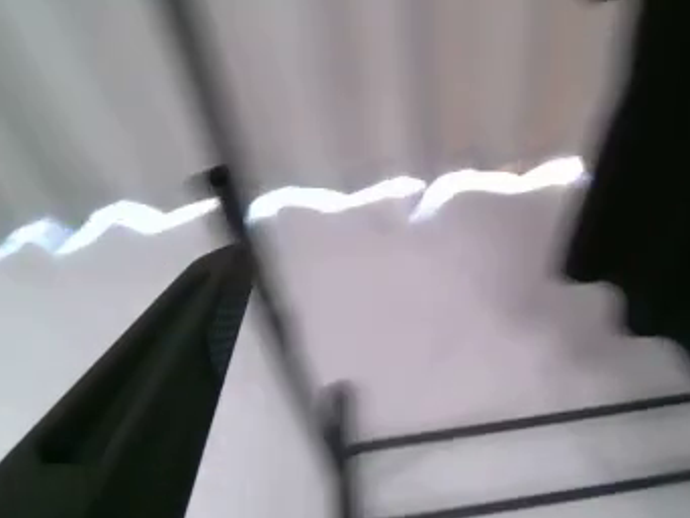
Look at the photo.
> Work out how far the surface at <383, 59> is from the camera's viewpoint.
128cm
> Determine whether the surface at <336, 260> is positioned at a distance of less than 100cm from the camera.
no
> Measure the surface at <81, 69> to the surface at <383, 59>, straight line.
54cm
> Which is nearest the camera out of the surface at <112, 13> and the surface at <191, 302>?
the surface at <191, 302>
